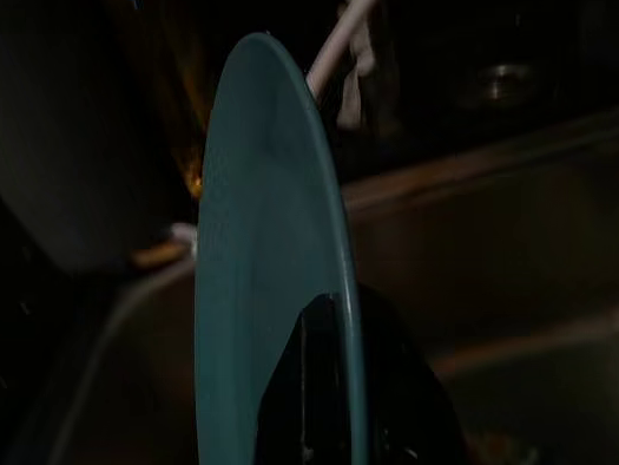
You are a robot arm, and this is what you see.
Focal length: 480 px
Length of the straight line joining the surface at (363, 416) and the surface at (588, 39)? 45.1 centimeters.
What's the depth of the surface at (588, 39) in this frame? 40.5 centimeters.
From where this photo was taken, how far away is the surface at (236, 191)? 20.0 centimeters.
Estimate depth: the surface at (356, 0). 26.7 centimeters.
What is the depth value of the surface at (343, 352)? 7.6 centimeters.
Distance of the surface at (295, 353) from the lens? 7.8 centimeters.
